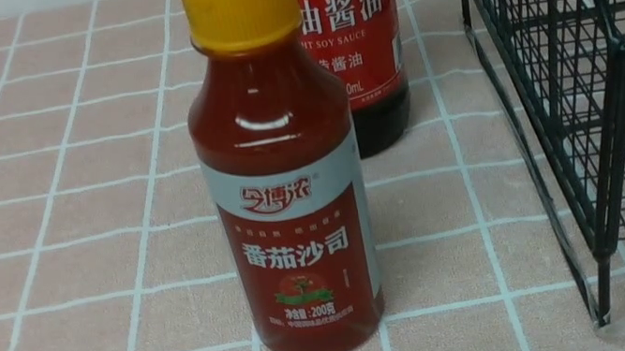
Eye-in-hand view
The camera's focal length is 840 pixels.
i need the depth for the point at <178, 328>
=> Its depth is about 13.0 inches.
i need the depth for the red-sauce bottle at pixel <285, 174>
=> Its depth is about 10.0 inches.
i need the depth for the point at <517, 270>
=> Its depth is about 12.6 inches.
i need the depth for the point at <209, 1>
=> Its depth is about 9.3 inches.
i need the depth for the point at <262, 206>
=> Its depth is about 10.3 inches.
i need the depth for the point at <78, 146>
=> Its depth is about 17.6 inches.
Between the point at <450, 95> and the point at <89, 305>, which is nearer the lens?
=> The point at <89, 305> is the nearer one.
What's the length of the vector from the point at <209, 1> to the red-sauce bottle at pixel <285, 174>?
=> About 2.1 inches apart.
